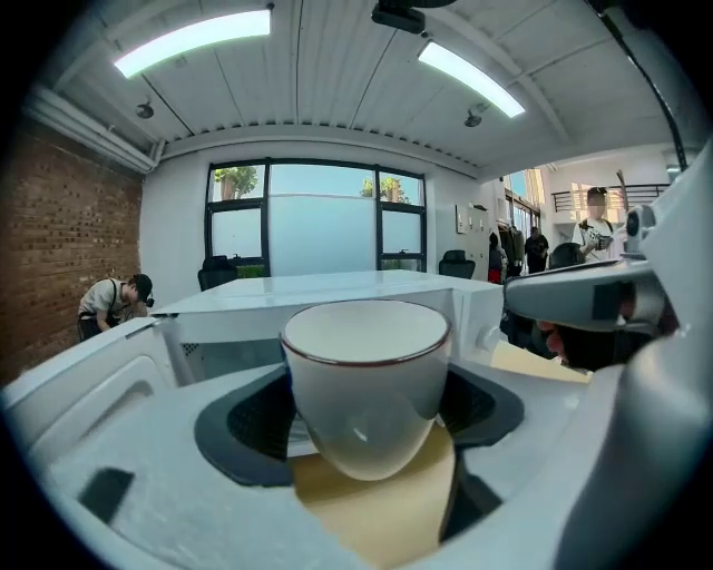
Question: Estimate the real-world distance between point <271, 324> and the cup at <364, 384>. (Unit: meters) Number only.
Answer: 0.12

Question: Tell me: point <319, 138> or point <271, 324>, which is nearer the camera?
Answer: point <271, 324>

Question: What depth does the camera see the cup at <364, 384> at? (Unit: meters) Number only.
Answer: 0.07

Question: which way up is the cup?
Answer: upright, open end at the top

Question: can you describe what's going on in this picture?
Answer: a white cup with a reddish-brown rim is right in front of the camera, between dark gripper pads, with a white table behind it. the room has a brick wall on the left, a big window at the back and long lights on the ceiling. a person in a cap is bending over on the left, and more people are standing off to the right.

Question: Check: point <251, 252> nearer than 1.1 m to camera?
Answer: nope

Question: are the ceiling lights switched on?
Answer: yes, they're on

